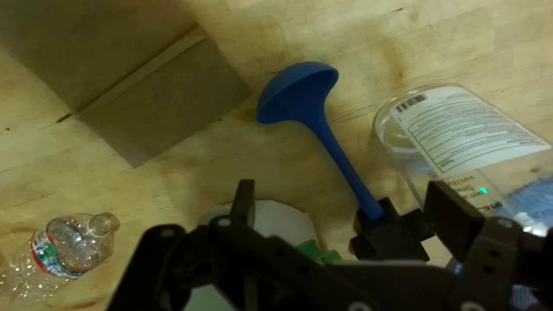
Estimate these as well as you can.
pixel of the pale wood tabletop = [203, 181]
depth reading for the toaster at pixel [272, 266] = not in view
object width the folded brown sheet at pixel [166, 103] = 7.5 centimeters
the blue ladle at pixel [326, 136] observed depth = 33.6 centimeters
